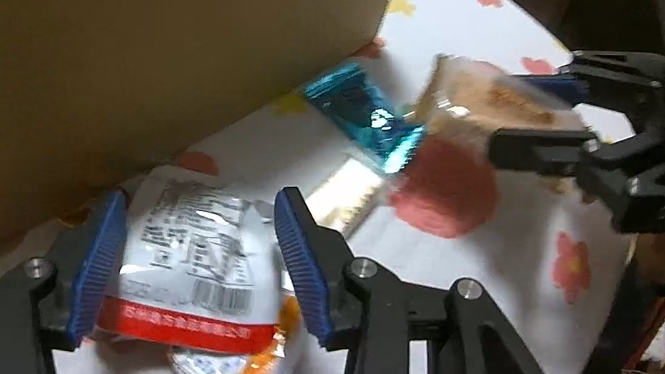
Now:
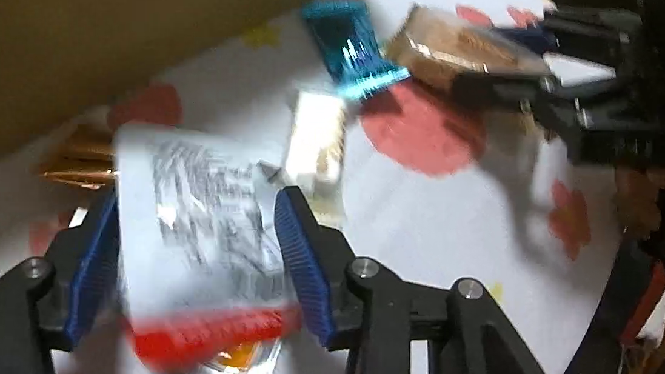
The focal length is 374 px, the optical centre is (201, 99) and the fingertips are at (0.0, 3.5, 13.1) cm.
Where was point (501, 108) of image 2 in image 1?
[536, 171]
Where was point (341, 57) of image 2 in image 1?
[367, 129]
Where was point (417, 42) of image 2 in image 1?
[445, 100]
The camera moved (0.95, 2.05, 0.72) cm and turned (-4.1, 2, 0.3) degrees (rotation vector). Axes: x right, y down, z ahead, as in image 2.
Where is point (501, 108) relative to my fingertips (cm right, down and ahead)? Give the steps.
Match in image 1: (536, 171)
Lens distortion: too large to triangulate
Depth by eye: about 12.5 cm
Right of the camera: about 13.2 cm
Down from the camera: about 0.4 cm
From the fingertips = (right, down, depth) - fingertips = (13.2, 0.4, 12.5) - (0.0, 3.5, 13.1) = (13.2, -3.1, -0.6) cm
Between the fingers? no
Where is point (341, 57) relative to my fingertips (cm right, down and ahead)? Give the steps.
Match in image 1: (367, 129)
Lens distortion: too large to triangulate
Depth by eye: about 16.6 cm
Right of the camera: about 6.6 cm
Down from the camera: about -2.0 cm
From the fingertips = (right, down, depth) - fingertips = (6.6, -2.0, 16.6) - (0.0, 3.5, 13.1) = (6.6, -5.5, 3.5) cm
Between the fingers? no
